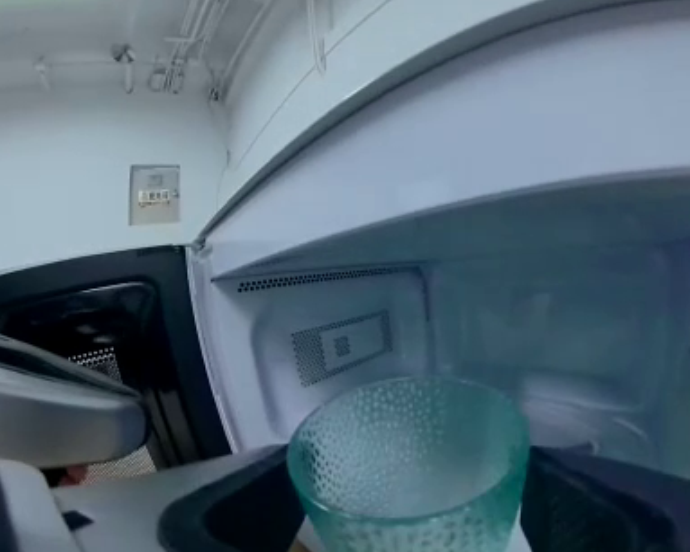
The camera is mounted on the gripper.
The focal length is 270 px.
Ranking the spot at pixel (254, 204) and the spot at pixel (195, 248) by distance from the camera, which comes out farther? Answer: The spot at pixel (195, 248).
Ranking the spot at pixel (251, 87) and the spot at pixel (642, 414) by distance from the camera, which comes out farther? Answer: The spot at pixel (251, 87).
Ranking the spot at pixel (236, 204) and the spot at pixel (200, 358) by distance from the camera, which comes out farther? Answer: The spot at pixel (200, 358).
